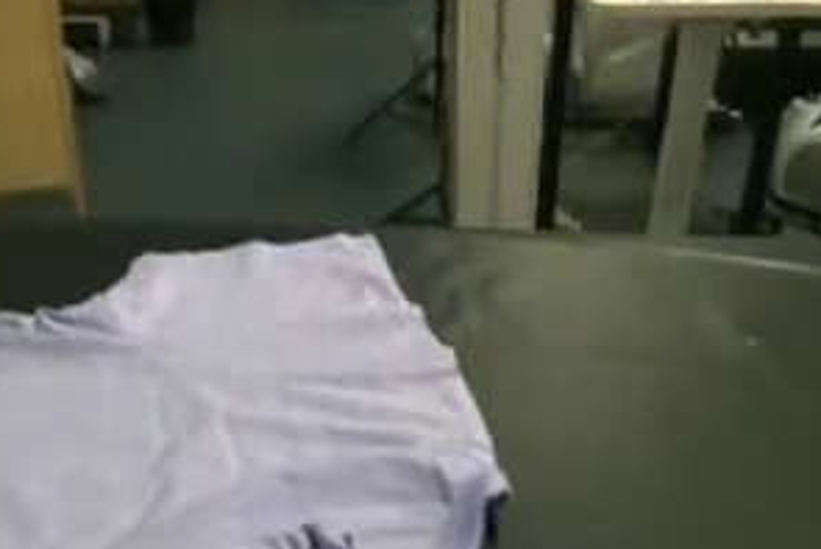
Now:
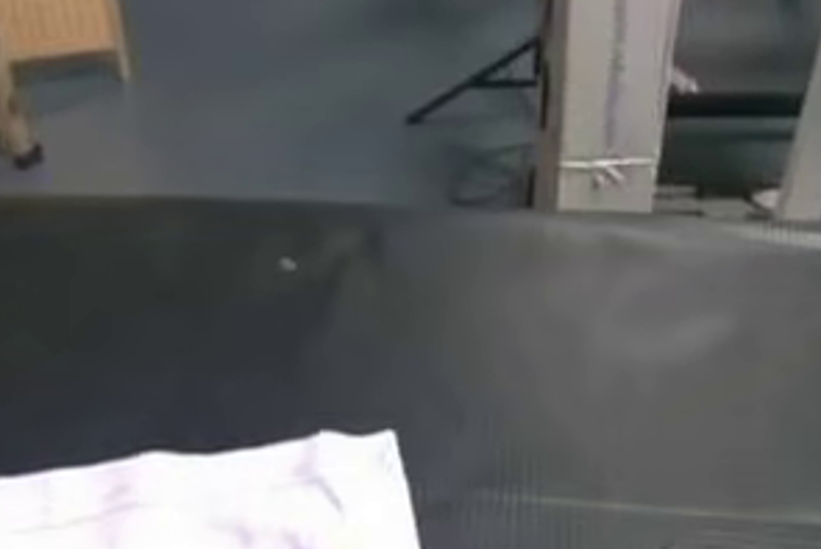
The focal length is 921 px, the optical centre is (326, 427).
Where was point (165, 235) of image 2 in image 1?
[174, 236]
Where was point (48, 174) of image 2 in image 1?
hidden
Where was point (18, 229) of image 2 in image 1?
[75, 233]
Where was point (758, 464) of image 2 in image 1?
[520, 327]
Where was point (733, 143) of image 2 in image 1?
hidden
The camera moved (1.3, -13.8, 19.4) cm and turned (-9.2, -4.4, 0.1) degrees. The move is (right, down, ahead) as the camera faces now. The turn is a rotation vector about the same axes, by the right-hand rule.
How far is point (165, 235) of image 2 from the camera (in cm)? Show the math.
Match in image 1: (174, 236)
Lens distortion: small
Corrected for the turn = (174, 236) rotated by (9.2, 4.4, -0.1) degrees = (240, 78)
Shift in y = 78 - 235 = -157 px
Pixels from centre = 78 - 427 = -349 px
Depth = (focal length * move down - pixels from centre * move ahead) / shift = (921 * (-13.8) - (-349) * 19.4) / (-157) = (-12709.8 - (-6770.6)) / (-157) = -5939.2 / (-157) = 37.8 cm
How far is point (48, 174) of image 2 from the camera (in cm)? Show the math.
Match in image 1: hidden, so can't triangulate
Depth by eye: about 217.0 cm
